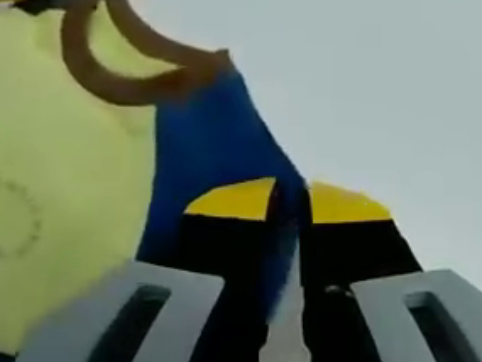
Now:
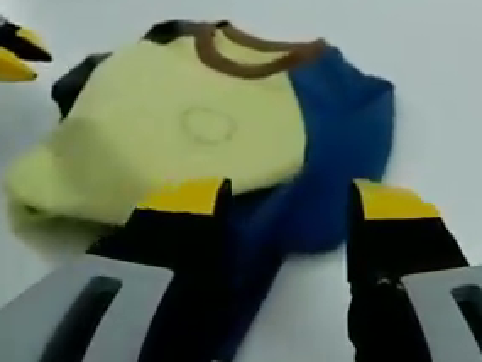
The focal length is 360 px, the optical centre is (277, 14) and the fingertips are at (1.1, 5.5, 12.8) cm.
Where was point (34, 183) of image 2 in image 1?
out of view
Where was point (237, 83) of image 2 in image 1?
[94, 106]
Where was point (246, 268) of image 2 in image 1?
out of view
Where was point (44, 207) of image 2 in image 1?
out of view
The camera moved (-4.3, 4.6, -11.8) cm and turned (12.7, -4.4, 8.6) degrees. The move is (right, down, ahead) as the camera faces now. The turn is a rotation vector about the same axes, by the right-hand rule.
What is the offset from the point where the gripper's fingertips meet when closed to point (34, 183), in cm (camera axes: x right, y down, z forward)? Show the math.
Match in image 1: out of view, so can't triangulate
Depth by eye ≈ 16.5 cm
Right of the camera ≈ -14.8 cm
Down from the camera ≈ 10.3 cm
From the fingertips = (right, down, depth) - fingertips = (-14.8, 10.3, 16.5) - (1.1, 5.5, 12.8) = (-15.9, 4.8, 3.7) cm
Would the fingertips close on that exact spot? no
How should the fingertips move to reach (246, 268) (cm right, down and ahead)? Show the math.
Match in image 1: out of view, so can't triangulate
Depth by eye ≈ 13.7 cm
Right of the camera ≈ -1.5 cm
Down from the camera ≈ 11.8 cm
From the fingertips = (right, down, depth) - fingertips = (-1.5, 11.8, 13.7) - (1.1, 5.5, 12.8) = (-2.6, 6.3, 0.9) cm
Would the fingertips close on that exact spot? no
